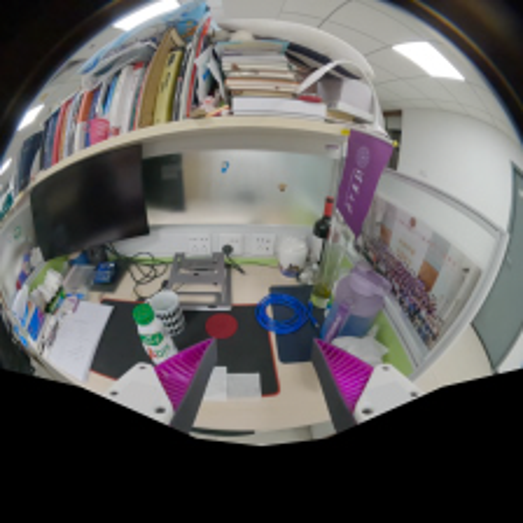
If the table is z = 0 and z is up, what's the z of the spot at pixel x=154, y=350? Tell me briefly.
It's 0.118 m up.

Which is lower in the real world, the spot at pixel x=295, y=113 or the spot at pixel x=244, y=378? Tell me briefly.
It's the spot at pixel x=244, y=378.

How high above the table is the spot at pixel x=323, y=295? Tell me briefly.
It's 0.056 m up.

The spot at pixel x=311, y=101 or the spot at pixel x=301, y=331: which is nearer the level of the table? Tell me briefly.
It's the spot at pixel x=301, y=331.

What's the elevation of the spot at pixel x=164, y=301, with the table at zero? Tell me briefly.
Its height is 0.071 m.

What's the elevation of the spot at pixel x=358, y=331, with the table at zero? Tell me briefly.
It's 0.110 m up.

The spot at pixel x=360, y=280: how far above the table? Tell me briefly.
Its height is 0.224 m.

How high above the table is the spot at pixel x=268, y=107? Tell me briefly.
It's 0.560 m up.

